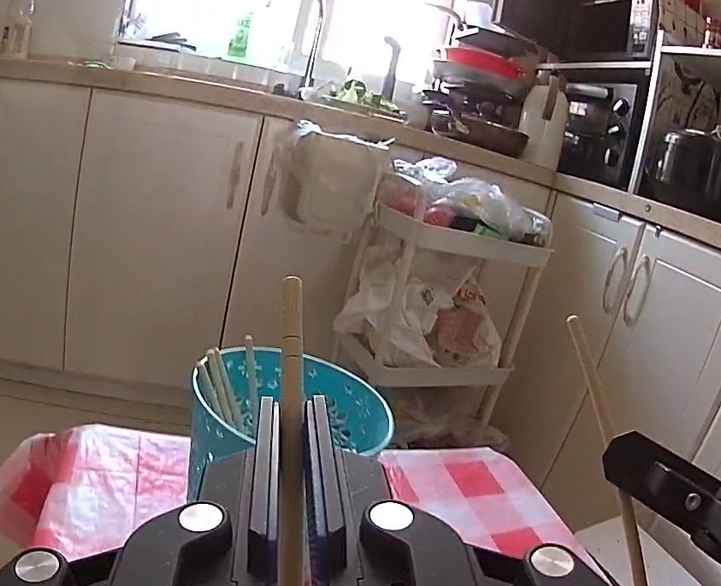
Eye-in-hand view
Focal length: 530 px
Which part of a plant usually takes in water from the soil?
The roots
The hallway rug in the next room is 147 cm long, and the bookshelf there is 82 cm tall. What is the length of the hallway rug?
The hallway rug is 147 cm long.
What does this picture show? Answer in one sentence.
A black gripper holds a thin wooden stick near a round open container in a kitchen.
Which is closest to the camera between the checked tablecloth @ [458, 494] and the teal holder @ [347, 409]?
teal holder
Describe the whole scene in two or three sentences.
This is a kitchen with pale cabinets, a long counter and a bright window. A cart filled with plastic bags stands by the cabinets, and pans are stacked on the counter. In the foreground, a gripper holds a stick above a table with a patterned cover.
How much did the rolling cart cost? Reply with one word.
Unknown
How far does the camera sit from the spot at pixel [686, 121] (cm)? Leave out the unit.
122.8
